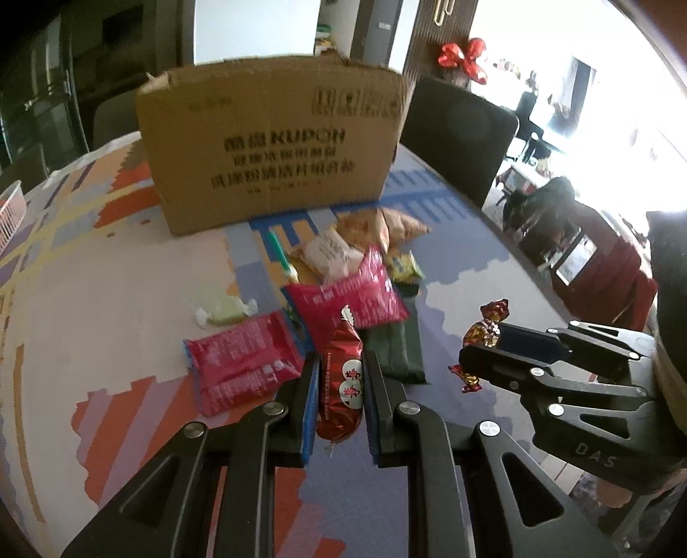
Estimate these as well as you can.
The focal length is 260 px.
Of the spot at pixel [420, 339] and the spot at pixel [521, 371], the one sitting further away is the spot at pixel [420, 339].
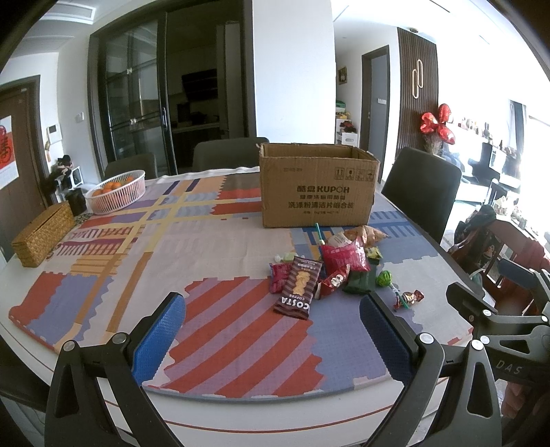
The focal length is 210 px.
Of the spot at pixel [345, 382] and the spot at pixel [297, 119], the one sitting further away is the spot at pixel [297, 119].
